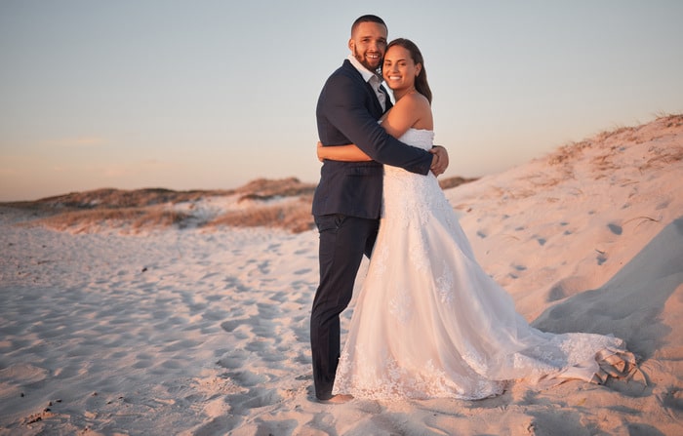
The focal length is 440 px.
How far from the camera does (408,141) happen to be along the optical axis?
2682 millimetres

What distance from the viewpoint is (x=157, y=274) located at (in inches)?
313

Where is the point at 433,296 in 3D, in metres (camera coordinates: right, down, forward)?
(0.54, 0.46, 2.62)

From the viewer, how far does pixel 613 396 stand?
7.50 feet

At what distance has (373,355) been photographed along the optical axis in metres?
2.65

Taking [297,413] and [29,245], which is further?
[29,245]

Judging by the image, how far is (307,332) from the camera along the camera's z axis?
4426 millimetres

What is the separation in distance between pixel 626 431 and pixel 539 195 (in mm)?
5192

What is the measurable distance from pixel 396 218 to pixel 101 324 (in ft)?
12.7

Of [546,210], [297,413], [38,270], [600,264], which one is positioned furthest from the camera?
[38,270]

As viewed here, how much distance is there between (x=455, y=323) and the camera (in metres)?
2.62

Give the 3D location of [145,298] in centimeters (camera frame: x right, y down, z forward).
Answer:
(-273, 113, 620)

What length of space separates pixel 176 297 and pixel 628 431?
217 inches

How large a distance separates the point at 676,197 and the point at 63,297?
24.6 ft

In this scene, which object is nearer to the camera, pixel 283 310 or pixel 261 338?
pixel 261 338

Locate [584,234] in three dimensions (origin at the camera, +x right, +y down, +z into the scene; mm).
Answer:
(2537, 173, 4633)

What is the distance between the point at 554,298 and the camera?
3.77 meters

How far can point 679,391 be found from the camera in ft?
7.45

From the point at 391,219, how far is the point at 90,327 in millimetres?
3813

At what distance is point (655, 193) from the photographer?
4.66m

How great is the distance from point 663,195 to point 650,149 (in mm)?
2350

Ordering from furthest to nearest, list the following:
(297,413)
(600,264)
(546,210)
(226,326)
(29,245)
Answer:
(29,245), (546,210), (226,326), (600,264), (297,413)
